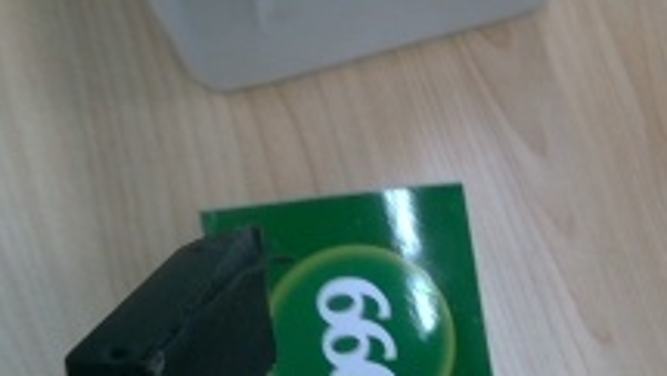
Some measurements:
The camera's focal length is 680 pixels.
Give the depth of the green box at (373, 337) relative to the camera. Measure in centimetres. 18.6 centimetres.
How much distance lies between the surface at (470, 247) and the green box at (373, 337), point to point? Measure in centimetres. 3.8 centimetres.
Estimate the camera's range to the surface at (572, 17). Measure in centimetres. 29.1 centimetres.
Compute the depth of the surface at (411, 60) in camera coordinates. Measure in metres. 0.285 metres.
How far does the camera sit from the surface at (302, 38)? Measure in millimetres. 240 millimetres.
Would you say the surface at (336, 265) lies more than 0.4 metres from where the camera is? No.
